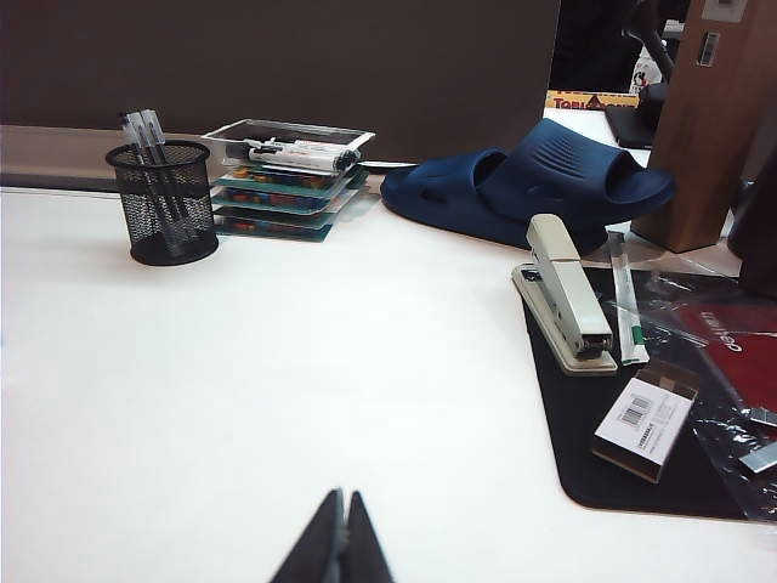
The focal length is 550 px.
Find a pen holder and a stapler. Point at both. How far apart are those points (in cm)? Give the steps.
Pen holder: at (165, 197), depth ≈ 51.2 cm
Stapler: at (554, 286), depth ≈ 43.5 cm
Gap in the image plane ≈ 34.7 cm
Depth gap = 51.2 - 43.5 = 7.7 cm
Distance = √(gap in the image plane² + depth gap²) = √(34.7² + 7.7²) = 35.5 cm
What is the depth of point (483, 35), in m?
0.680
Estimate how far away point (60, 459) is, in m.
0.319
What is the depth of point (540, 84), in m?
0.700
